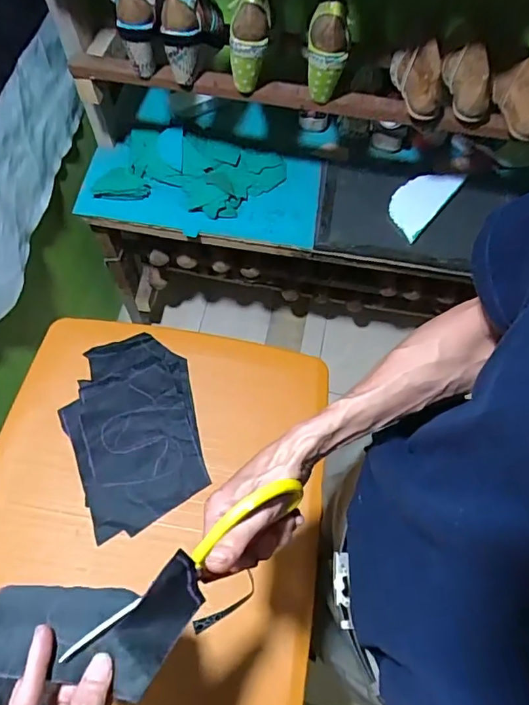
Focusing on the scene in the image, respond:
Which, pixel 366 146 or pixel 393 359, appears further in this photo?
pixel 366 146

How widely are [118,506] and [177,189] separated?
0.68 metres

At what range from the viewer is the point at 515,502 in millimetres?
271

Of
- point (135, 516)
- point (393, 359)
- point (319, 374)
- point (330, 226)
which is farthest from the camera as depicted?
point (330, 226)

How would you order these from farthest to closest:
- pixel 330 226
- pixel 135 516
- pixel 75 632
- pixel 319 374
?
pixel 330 226, pixel 319 374, pixel 135 516, pixel 75 632

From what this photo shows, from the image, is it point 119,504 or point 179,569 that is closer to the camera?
point 179,569

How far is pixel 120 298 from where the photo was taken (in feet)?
4.66

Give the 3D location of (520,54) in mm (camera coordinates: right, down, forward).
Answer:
(539, -628, 1036)

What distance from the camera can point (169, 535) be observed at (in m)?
0.69

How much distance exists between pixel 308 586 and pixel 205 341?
0.40 m

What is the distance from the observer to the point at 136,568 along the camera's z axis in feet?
2.20

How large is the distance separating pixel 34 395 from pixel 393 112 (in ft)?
2.54

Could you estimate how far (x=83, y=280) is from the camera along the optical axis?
4.279 feet

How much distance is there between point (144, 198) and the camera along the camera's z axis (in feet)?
3.47

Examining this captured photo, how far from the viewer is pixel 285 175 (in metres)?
1.12

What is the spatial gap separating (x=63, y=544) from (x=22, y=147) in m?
0.69

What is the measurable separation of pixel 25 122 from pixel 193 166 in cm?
33.4

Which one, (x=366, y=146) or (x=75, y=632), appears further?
(x=366, y=146)

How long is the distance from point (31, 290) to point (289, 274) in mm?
648

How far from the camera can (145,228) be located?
1.07 m

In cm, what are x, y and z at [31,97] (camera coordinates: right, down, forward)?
(-43.2, -47.4, 91.3)

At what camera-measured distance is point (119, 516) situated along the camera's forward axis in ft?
2.31

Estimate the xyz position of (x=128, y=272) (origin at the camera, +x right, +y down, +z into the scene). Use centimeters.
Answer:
(-37.8, -22.3, 137.9)
